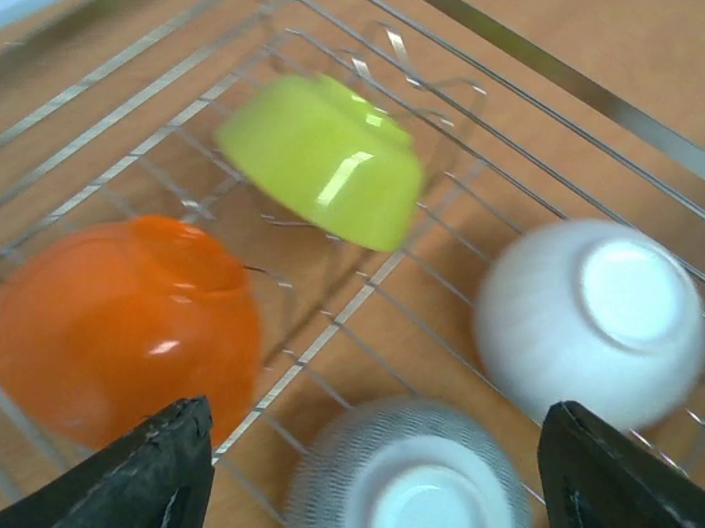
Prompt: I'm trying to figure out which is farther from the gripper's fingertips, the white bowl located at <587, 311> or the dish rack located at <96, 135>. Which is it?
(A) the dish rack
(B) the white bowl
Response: A

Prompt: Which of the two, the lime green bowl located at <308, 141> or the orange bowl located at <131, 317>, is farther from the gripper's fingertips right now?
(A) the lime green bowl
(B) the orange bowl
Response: A

